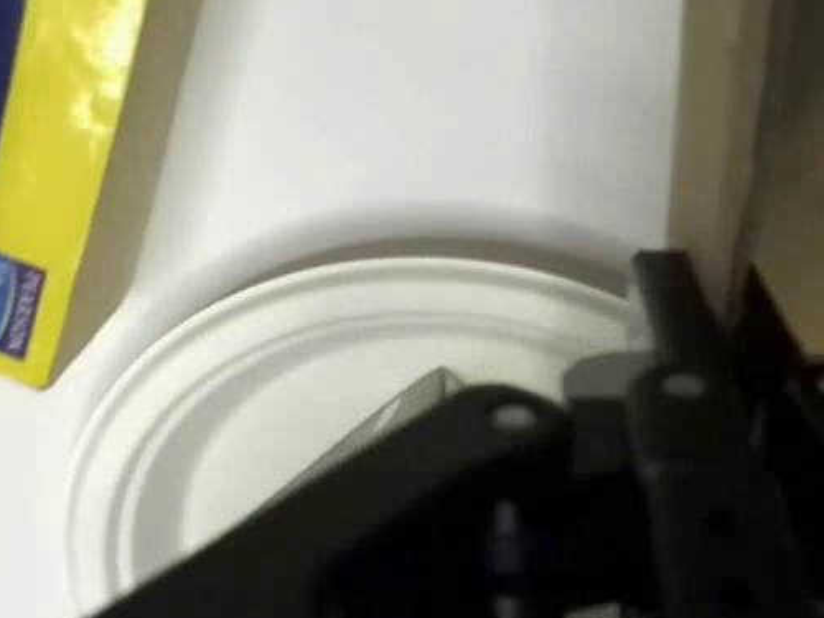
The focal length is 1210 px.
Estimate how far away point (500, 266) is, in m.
0.305
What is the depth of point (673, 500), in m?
0.100
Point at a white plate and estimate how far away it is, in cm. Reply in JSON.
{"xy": [271, 373], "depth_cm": 32.3}
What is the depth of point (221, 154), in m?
0.305
